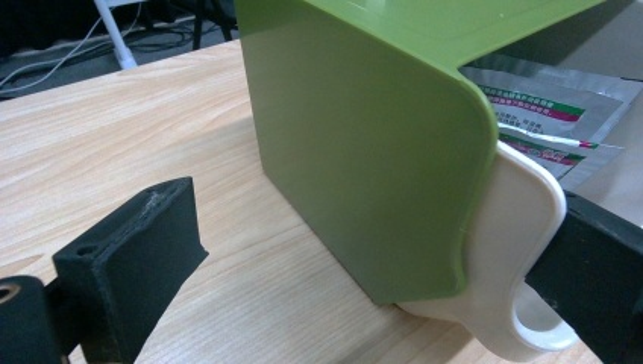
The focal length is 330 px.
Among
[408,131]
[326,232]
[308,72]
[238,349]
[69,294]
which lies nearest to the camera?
[69,294]

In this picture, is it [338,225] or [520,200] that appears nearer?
[520,200]

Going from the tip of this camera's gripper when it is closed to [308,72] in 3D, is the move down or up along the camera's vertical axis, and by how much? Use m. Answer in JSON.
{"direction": "up", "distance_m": 0.049}

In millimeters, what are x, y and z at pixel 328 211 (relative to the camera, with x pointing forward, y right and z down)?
(165, 3, 15)

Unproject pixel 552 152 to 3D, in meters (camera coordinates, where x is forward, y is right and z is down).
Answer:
(0.133, 0.094, -0.012)

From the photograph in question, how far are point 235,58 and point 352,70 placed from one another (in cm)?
27.8

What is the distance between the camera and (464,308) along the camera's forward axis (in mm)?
103

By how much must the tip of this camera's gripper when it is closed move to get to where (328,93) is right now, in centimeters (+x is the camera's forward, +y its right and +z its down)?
(0.6, -0.7, -4.0)

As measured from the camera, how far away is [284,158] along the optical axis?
0.185 m

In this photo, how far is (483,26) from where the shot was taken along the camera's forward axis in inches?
3.71

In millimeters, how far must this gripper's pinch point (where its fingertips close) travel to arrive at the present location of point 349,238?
48

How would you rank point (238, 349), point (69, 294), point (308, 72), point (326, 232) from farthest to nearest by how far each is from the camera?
1. point (326, 232)
2. point (238, 349)
3. point (308, 72)
4. point (69, 294)

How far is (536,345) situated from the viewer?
0.090 m

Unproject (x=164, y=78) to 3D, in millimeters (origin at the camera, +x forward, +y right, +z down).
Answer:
(318, -152, -101)

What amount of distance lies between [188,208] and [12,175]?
0.237 metres

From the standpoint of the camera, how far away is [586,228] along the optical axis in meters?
0.064

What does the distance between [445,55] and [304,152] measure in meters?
0.090

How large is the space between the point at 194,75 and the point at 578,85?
304 mm

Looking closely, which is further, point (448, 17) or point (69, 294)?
point (448, 17)

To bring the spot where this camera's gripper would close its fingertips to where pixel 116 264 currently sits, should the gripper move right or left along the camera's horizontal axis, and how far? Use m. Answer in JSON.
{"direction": "left", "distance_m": 0.046}

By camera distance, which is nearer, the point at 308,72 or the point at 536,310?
the point at 536,310

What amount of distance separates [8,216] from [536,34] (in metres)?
0.326

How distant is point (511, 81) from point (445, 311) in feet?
0.349

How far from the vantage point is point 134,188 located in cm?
22.2

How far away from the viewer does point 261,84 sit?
0.547 feet

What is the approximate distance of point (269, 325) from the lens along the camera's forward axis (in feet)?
0.530

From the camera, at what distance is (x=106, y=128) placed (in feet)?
0.872
